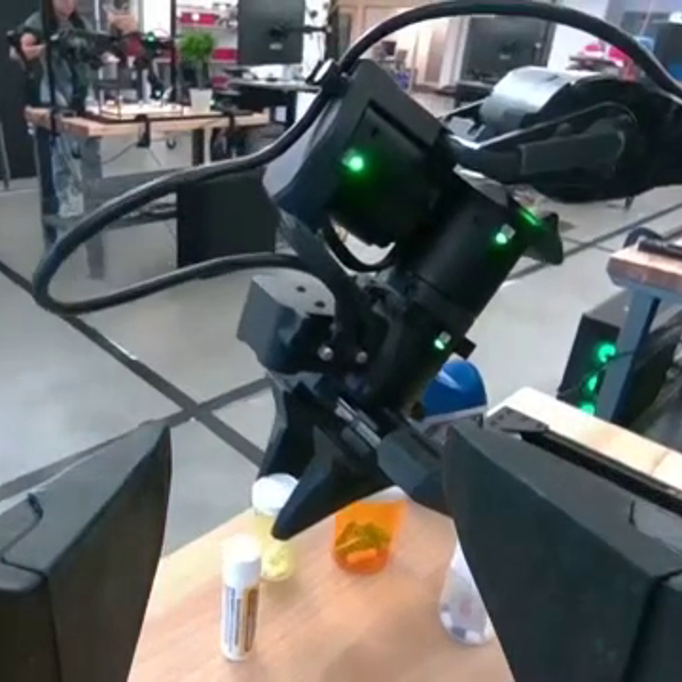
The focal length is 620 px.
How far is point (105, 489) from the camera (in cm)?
7.6
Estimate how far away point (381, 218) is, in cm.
27.5
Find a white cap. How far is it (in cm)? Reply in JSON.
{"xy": [241, 548], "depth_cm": 29.3}
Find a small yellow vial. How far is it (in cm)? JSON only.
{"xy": [273, 485], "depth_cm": 34.6}
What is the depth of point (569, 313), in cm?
336.0
